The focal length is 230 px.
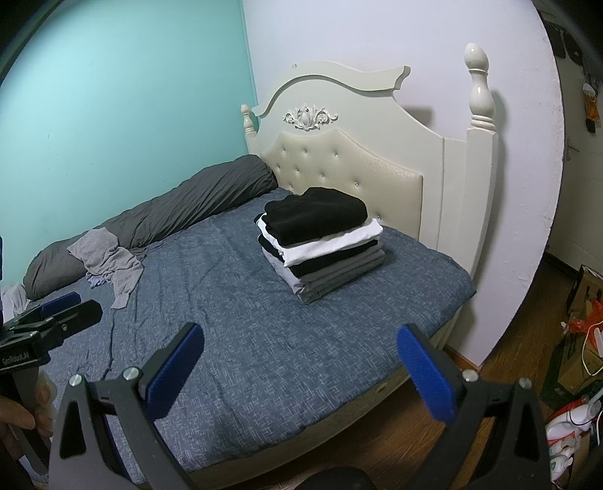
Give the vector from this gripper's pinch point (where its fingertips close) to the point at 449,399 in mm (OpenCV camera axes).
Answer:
(51, 12, -72)

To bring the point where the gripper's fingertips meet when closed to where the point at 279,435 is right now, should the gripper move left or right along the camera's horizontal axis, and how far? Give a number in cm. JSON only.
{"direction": "left", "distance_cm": 3.6}

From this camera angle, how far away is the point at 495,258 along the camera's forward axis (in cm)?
50.2

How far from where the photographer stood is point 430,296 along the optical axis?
0.465 m

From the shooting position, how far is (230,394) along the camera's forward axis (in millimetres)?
369

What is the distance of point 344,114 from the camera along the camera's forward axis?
0.660m

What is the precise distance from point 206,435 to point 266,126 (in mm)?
1344

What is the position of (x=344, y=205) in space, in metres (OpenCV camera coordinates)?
(0.097, -0.120, 0.499)

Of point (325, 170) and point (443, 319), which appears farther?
point (325, 170)

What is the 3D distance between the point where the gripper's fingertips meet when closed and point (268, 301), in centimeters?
46.9

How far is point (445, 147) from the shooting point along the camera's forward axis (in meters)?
0.441

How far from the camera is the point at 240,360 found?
17.25 inches

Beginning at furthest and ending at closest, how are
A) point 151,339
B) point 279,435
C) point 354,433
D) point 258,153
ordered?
point 258,153
point 354,433
point 151,339
point 279,435

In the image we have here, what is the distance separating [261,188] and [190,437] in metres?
1.177

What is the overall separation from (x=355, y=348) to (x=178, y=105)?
1588 mm

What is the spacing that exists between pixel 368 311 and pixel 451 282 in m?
0.228

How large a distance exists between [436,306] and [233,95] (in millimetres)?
1625

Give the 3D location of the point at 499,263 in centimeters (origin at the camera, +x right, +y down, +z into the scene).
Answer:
(58.3, 1.3, 49.3)

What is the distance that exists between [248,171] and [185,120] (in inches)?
23.56

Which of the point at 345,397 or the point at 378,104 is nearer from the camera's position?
the point at 345,397

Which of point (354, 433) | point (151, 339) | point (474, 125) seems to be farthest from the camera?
point (354, 433)

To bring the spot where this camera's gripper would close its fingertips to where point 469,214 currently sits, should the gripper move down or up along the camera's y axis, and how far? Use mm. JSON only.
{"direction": "up", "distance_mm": 147}

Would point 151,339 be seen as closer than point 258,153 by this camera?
Yes

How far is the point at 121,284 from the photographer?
2.514 ft

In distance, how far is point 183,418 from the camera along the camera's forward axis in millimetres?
322

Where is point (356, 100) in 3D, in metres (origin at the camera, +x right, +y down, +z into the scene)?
(0.175, -0.499, 0.589)

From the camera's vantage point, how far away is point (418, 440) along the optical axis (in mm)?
542
